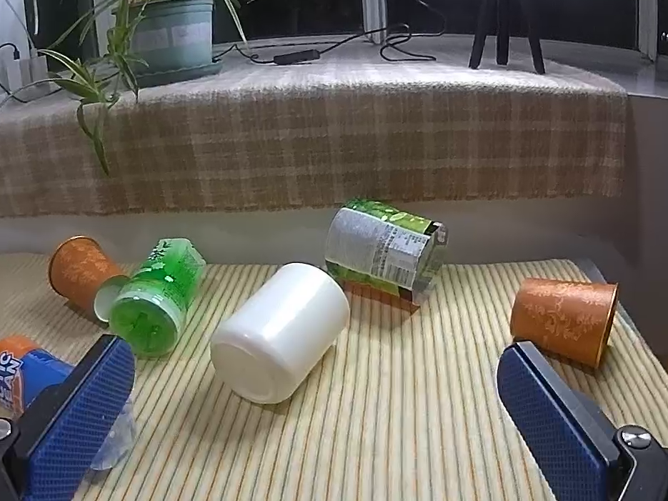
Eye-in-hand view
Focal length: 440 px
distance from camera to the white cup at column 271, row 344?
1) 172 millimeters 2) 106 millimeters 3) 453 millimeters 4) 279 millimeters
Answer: 4) 279 millimeters
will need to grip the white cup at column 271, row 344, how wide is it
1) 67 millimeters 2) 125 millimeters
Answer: 1) 67 millimeters
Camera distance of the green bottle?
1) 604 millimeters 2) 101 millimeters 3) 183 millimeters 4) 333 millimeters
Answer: 4) 333 millimeters
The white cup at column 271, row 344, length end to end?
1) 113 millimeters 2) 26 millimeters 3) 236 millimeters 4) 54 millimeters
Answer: 1) 113 millimeters
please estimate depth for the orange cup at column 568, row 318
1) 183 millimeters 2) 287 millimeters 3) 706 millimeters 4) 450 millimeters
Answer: 2) 287 millimeters
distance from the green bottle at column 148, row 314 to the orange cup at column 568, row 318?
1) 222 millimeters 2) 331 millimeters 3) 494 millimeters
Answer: 2) 331 millimeters
